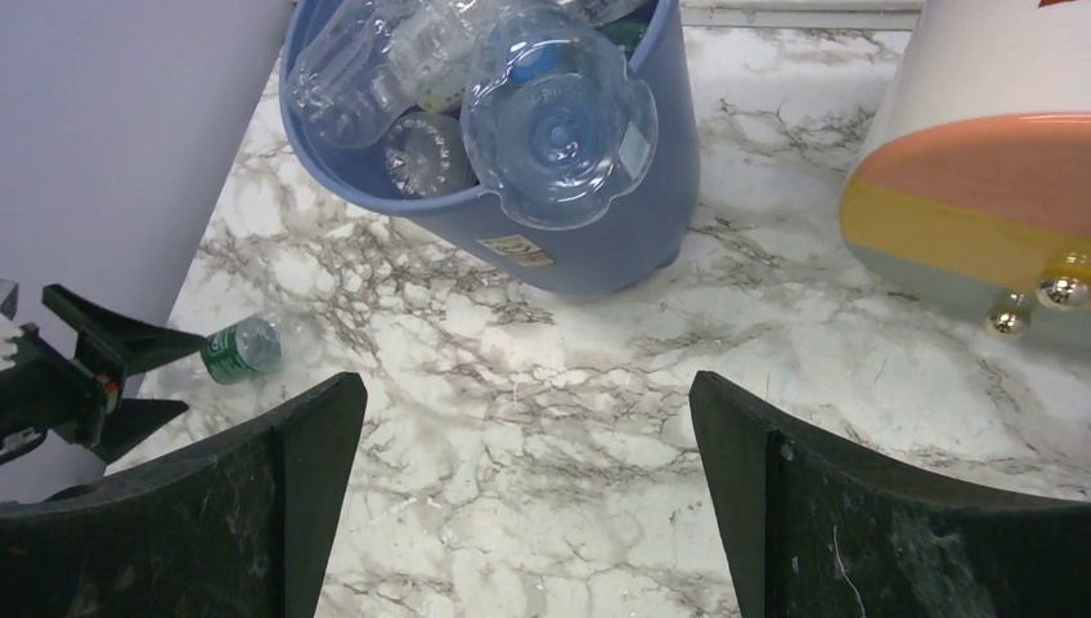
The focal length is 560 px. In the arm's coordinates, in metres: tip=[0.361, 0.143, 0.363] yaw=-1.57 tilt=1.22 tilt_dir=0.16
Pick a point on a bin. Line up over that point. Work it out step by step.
Bin: at (588, 260)
Spot straight below the gripper: (701, 452)
Error right in the picture ≈ -0.047 m
Error up in the picture ≈ 0.124 m
Picture right, in the arm's axes = (cos(yaw), sin(yaw)) = (cos(-1.57), sin(-1.57)) = (0.001, -1.000)
Picture up, in the arm's axes = (-sin(yaw), cos(yaw)) = (1.000, 0.001)
Move = error right × picture right + error up × picture up = -0.047 × (0.001, -1.000) + 0.124 × (1.000, 0.001) = (0.124, 0.047) m
Target = tip + move = (0.361, 0.143) + (0.124, 0.047) = (0.485, 0.190) m
Distance to move = √(0.124² + 0.047²) = 0.133 m
Lined up before the move (within 0.02 m)? 0.133 ≥ 0.02, so no
